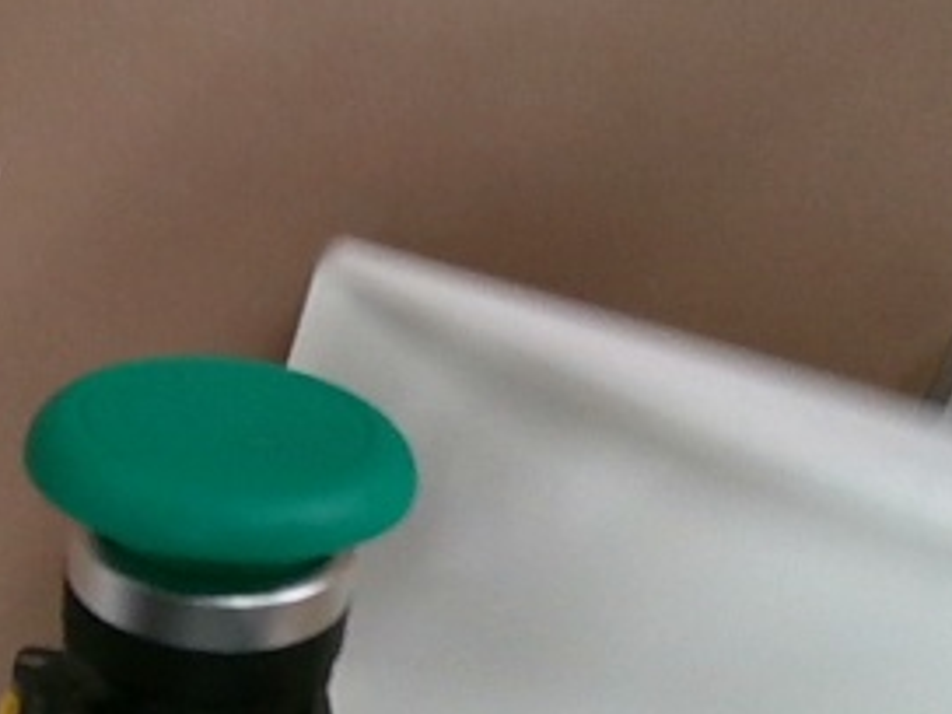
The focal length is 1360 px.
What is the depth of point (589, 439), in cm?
27.2
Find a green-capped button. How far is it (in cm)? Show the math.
Position in the image: (218, 470)
Endpoints: (33, 474), (414, 474)
Apparent span = 414 - 33 = 381 px
True span ≈ 3.8 cm
Depth = focal length * true span / apparent span = 1360 * 3.8 / 381 = 13.6 cm
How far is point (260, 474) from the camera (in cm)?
13.4
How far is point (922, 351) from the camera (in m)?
0.319
